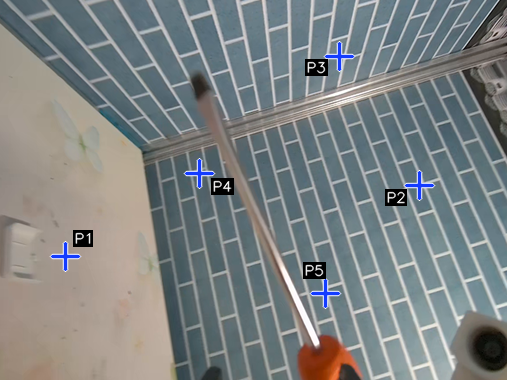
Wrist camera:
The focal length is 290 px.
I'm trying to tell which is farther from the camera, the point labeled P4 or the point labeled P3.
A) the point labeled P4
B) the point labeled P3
A)
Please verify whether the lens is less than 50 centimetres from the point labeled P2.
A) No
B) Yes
A)
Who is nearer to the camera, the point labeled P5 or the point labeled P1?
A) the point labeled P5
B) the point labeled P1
B)
